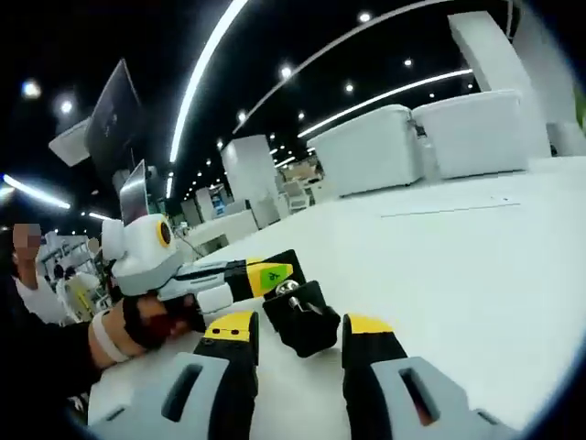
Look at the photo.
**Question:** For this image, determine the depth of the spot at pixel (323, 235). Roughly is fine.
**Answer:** Its depth is about 377mm.

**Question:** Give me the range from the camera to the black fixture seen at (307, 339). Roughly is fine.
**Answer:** It's about 93mm away.

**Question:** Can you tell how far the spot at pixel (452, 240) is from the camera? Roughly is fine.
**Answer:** 175mm, roughly.

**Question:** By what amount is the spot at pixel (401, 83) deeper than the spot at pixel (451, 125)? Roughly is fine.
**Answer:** 2915mm farther.

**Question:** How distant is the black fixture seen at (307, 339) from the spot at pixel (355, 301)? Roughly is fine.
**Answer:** Looks like 75mm.

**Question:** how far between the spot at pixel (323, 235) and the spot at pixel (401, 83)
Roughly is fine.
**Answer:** Around 4984mm.

